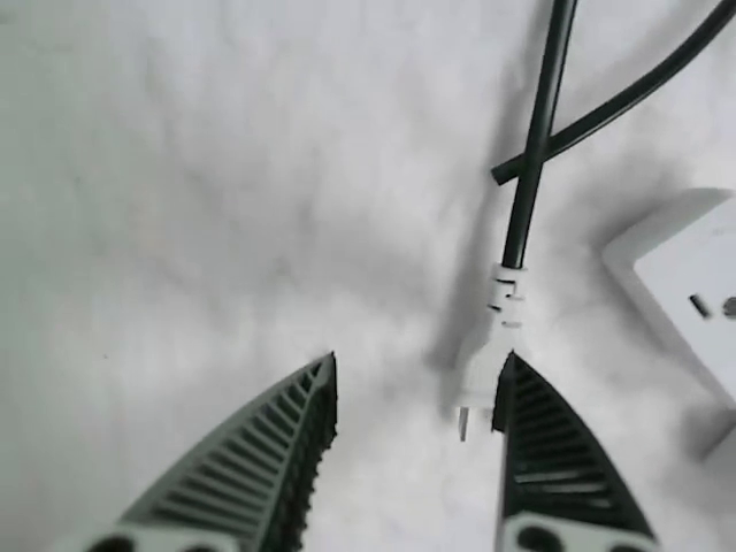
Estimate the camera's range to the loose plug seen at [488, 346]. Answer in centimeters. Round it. 15 cm
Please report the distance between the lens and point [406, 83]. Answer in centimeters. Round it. 14 cm
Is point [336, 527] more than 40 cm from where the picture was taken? no
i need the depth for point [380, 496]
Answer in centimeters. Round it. 17 cm
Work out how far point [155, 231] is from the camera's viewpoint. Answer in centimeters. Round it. 15 cm
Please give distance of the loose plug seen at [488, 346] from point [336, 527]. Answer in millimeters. 84 mm
